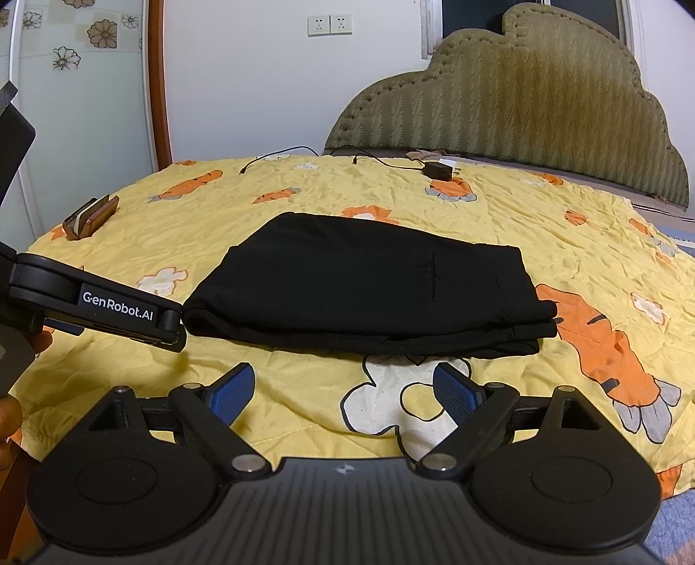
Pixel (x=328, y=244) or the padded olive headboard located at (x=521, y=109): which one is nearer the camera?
pixel (x=328, y=244)
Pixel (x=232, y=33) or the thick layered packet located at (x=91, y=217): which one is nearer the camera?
thick layered packet located at (x=91, y=217)
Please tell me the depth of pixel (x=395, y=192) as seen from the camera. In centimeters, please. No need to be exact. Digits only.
57
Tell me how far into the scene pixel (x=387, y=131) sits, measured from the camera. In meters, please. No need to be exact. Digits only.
1.15
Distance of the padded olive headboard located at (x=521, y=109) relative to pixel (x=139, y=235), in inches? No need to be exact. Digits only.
54
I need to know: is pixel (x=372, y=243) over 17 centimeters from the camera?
yes
